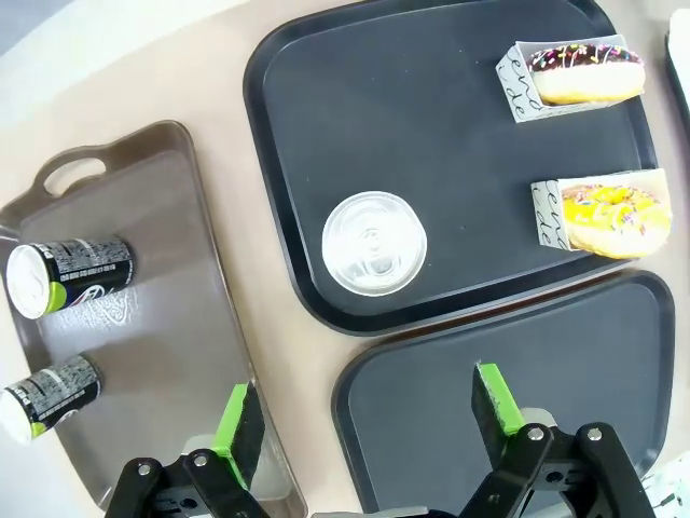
For this image, determine the depth of point (551, 449). (in centimetres) Roughly is fine. Digits only.
Answer: 9
Can you tell how far point (206, 180) is from the camera? (in centimetres) Roughly is fine. Digits only.
Answer: 31
Taking 40 cm as the threshold, is point (230, 369) beyond it from the camera?
Answer: no
From where this photo was taken, how far away is point (661, 135)? (in centimetres) Roughly is fine. Digits only.
Answer: 27
